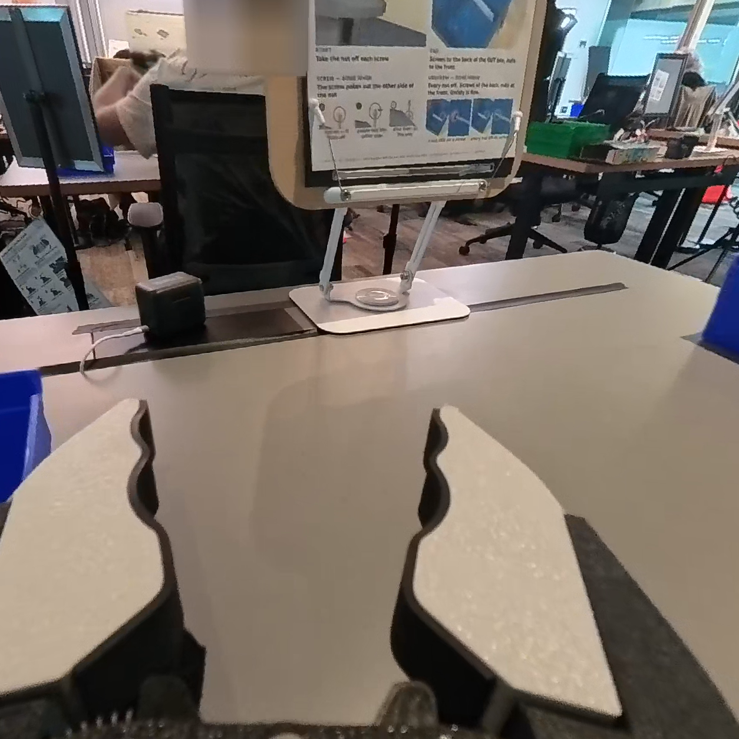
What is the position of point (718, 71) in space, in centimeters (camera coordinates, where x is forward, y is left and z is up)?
(614.4, -350.8, 298.2)

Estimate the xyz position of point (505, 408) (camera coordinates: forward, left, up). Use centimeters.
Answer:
(50.0, -12.9, -4.5)

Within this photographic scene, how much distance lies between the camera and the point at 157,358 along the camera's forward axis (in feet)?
1.707

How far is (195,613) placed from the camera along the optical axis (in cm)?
25.4

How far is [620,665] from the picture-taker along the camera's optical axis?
0.212 ft

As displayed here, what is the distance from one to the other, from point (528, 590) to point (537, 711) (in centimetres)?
1.9

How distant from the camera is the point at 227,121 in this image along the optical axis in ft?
3.506

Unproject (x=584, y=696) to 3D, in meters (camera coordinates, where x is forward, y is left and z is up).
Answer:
(0.060, -0.027, -0.042)

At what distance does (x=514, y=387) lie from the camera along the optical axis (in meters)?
0.538

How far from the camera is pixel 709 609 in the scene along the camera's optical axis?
31.3 cm

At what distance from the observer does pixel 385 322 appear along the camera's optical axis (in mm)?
655

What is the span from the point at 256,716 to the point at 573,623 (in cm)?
21.4

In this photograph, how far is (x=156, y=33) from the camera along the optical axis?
198.9 cm

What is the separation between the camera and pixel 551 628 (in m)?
0.068
